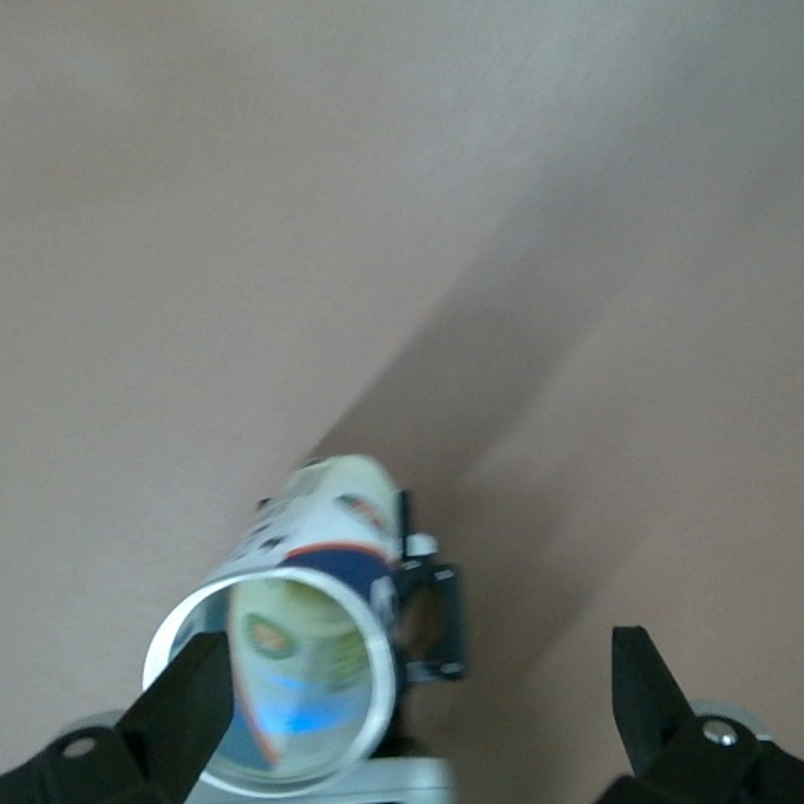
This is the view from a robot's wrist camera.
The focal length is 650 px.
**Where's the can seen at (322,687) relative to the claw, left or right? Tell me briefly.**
left

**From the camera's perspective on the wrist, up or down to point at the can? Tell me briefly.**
That's a move down.

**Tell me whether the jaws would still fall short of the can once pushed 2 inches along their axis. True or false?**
True

